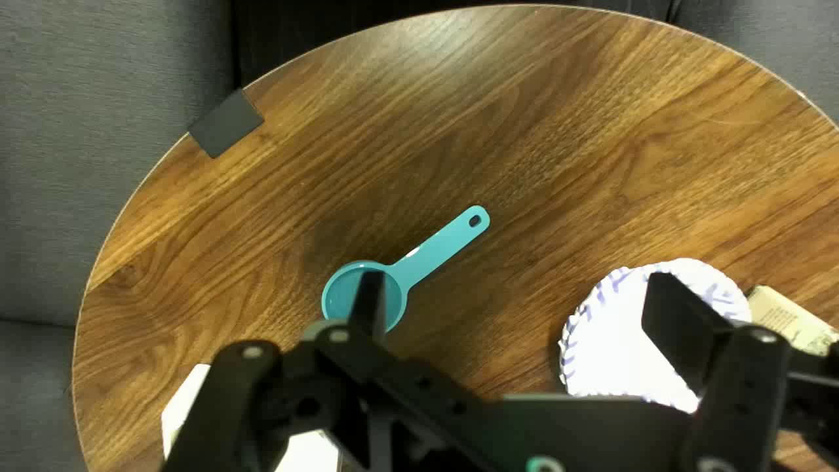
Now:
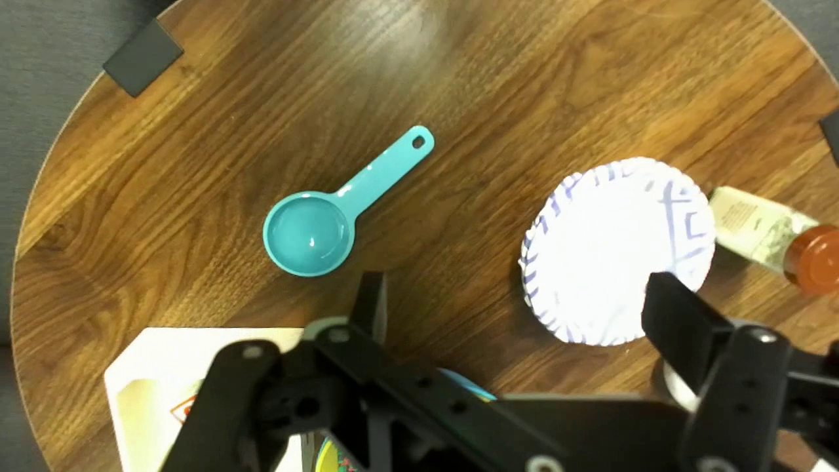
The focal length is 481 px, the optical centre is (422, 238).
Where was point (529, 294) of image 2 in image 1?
[566, 374]
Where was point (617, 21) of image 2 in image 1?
[678, 124]
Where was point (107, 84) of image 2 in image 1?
[189, 145]
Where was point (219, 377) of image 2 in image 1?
on the gripper
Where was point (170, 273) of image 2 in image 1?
[226, 317]
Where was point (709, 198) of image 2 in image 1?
[748, 297]
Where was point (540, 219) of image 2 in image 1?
[585, 307]
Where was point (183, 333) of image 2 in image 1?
hidden
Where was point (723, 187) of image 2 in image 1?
[763, 286]
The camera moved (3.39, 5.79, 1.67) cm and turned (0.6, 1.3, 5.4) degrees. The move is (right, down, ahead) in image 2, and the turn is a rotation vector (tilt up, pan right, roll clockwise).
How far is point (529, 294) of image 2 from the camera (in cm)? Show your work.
In image 1: (566, 374)
Lens distortion: small
With the camera's turn undone = (566, 374) rotated by (-0.6, -1.3, -5.4) degrees = (567, 365)
Parallax in y = 365 - 294 = 71 px
Pixels from centre = 365 - 238 = 127 px
Depth = (focal length * move down - pixels from centre * move ahead) / parallax = (481 * 5.79 - 127 * 1.67) / 71 = (2784.99 - 212.09) / 71 = 2572.9 / 71 = 36.2 cm
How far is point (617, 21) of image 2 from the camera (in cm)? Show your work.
In image 1: (678, 124)
Lens distortion: small
With the camera's turn undone = (678, 124) rotated by (-0.6, -1.3, -5.4) degrees = (652, 108)
Parallax in y = 108 - 21 = 87 px
Pixels from centre = 108 - 238 = -130 px
Depth = (focal length * move down - pixels from centre * move ahead) / parallax = (481 * 5.79 - (-130) * 1.67) / 87 = (2784.99 - (-217.1)) / 87 = 3002.09 / 87 = 34.5 cm
